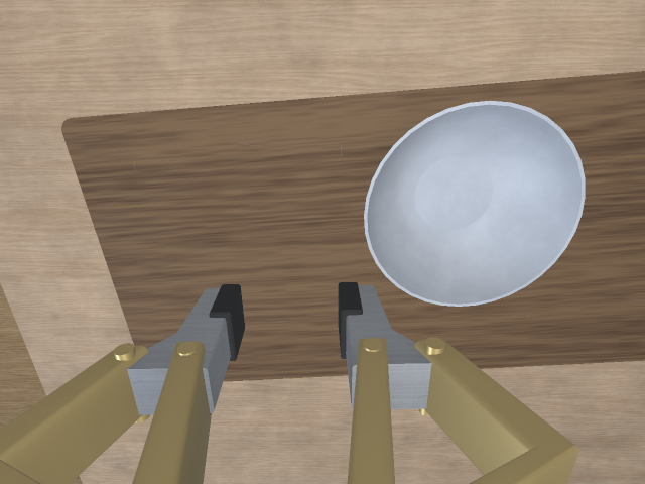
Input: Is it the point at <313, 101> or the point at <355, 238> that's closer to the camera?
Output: the point at <313, 101>
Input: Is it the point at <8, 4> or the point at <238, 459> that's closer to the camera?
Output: the point at <8, 4>
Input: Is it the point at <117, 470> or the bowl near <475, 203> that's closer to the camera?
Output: the bowl near <475, 203>
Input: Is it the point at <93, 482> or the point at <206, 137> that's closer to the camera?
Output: the point at <206, 137>
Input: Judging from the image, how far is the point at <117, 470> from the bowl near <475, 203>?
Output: approximately 25.0 in
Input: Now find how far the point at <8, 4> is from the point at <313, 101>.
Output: approximately 11.0 in
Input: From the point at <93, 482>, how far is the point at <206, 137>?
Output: approximately 22.6 in
